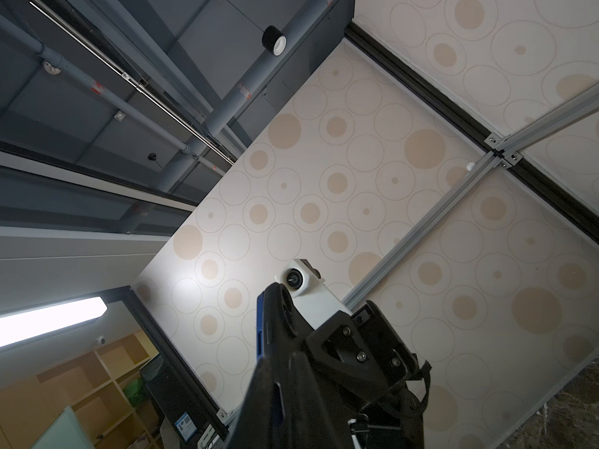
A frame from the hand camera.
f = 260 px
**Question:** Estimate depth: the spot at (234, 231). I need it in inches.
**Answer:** 30.9 in

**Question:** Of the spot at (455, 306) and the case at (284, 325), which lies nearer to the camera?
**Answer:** the case at (284, 325)

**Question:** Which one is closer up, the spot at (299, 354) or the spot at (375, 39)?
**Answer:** the spot at (299, 354)

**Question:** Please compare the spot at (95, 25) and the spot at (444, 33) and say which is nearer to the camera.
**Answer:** the spot at (444, 33)

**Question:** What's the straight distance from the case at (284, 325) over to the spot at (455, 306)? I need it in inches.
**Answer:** 26.9 in

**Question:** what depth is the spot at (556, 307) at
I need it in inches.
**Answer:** 26.1 in

